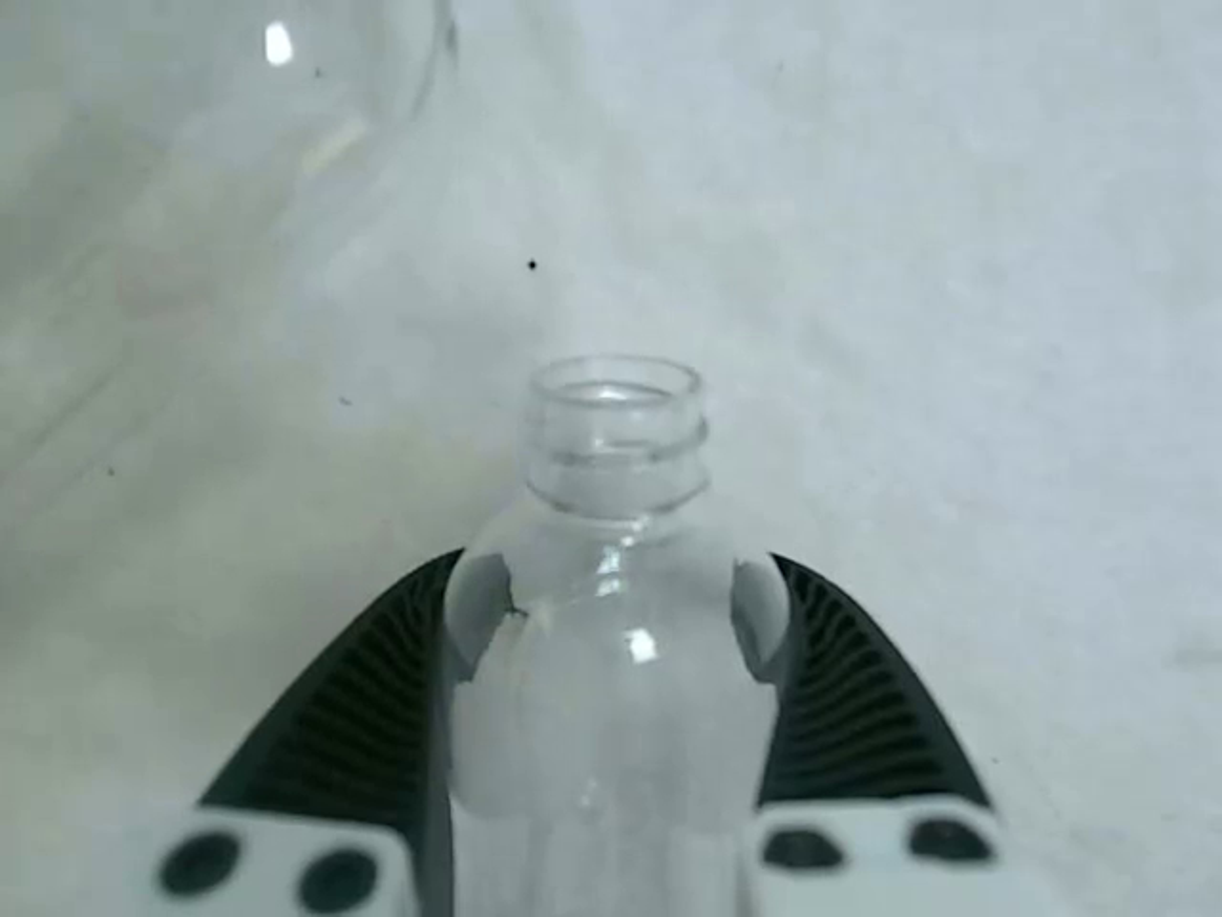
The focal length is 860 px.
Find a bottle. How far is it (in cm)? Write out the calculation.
Position in the image: (617, 654)
Opposite edges: (445, 636), (785, 636)
Apparent span = 785 - 445 = 340 px
True span ~ 4.5 cm
Distance = focal length * true span / apparent span = 860 * 4.5 / 340 = 11.4 cm
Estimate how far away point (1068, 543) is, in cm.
13.0
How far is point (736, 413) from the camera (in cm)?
12.4
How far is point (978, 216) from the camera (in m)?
0.118
